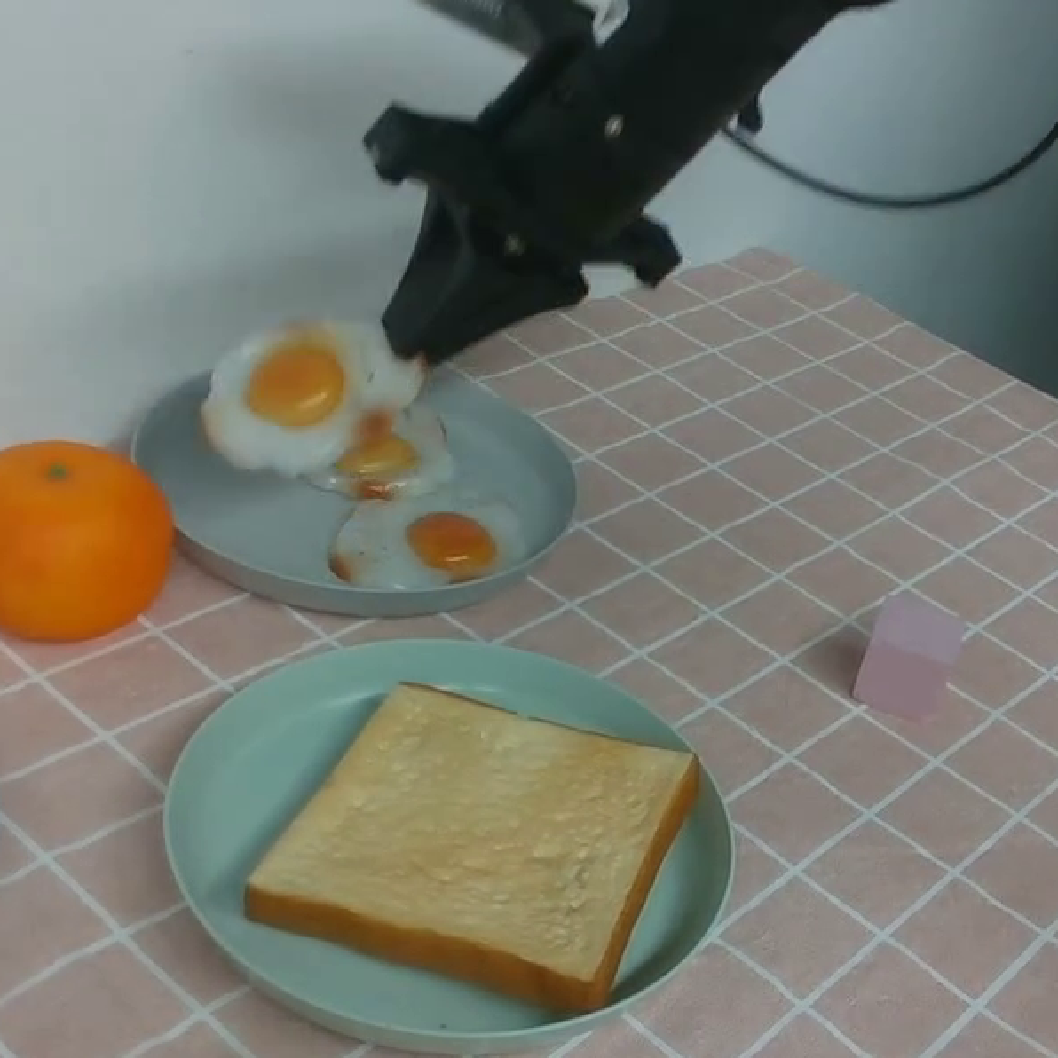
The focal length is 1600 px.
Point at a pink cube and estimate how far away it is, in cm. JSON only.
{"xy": [916, 641], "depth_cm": 69.1}
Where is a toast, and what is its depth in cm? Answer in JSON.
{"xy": [467, 854], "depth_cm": 53.7}
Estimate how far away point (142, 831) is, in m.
0.561
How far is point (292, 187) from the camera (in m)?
0.712
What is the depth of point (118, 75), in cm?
62.1
